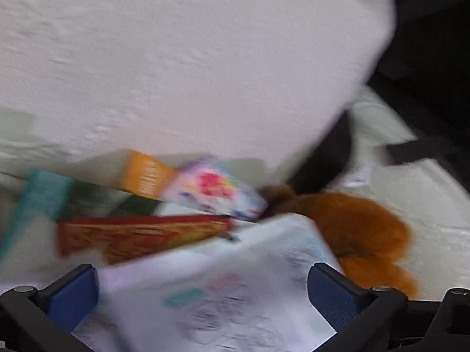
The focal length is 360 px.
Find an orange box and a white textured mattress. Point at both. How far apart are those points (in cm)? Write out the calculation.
Orange box: pixel (145, 175), depth ≈ 25.5 cm
White textured mattress: pixel (118, 1), depth ≈ 19.8 cm
Difference across the image ≈ 10.7 cm
Depth difference = 25.5 - 19.8 = 5.7 cm
Total distance = √(difference across the image² + depth difference²) = √(10.7² + 5.7²) = 12.1 cm
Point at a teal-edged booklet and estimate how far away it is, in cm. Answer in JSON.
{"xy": [36, 208], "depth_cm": 21.1}
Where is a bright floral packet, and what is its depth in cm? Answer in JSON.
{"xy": [215, 189], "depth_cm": 25.8}
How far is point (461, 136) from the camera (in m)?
0.295
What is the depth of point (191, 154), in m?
0.280
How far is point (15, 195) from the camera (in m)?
0.251
